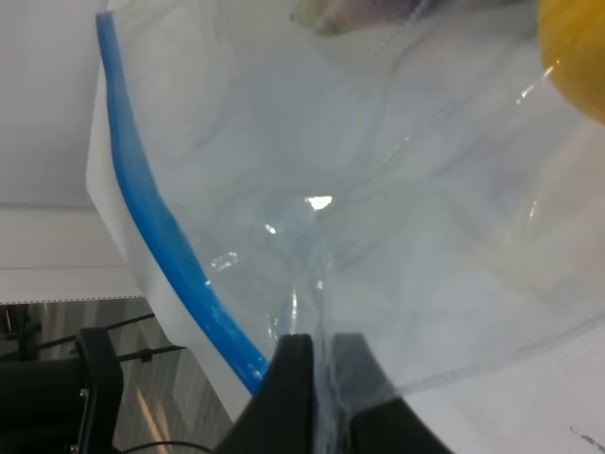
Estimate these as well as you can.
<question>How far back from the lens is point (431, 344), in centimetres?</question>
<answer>28.9</answer>
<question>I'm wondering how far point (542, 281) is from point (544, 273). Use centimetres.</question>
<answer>0.3</answer>
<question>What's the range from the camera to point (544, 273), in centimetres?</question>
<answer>25.3</answer>
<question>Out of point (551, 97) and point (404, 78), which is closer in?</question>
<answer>point (551, 97)</answer>
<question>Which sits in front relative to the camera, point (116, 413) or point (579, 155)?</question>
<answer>point (579, 155)</answer>
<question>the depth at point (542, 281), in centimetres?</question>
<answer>25.2</answer>
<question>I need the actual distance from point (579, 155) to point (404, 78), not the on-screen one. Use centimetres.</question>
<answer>11.0</answer>
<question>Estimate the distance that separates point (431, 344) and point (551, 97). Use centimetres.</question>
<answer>12.9</answer>
